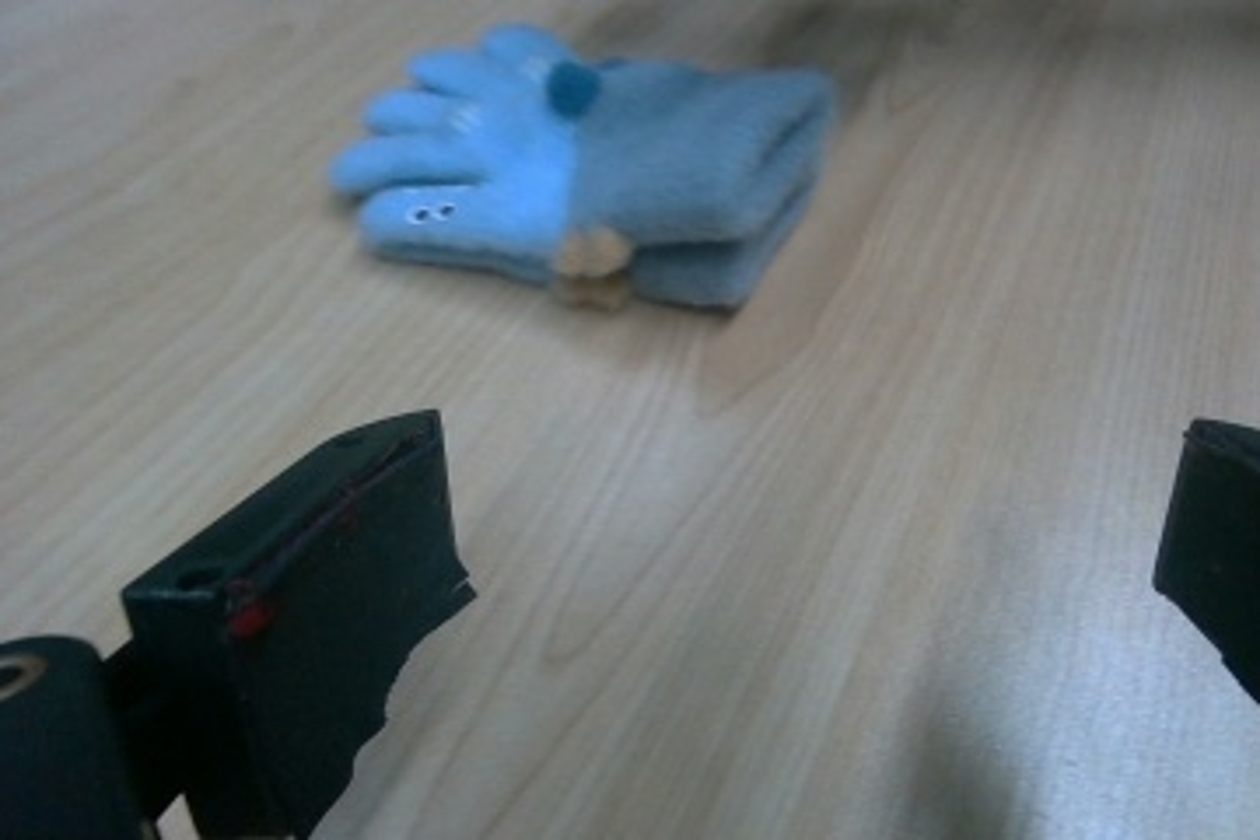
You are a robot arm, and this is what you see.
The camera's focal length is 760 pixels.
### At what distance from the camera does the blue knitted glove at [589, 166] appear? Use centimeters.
~18.5 cm

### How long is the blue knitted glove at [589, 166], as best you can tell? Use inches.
~4.9 in

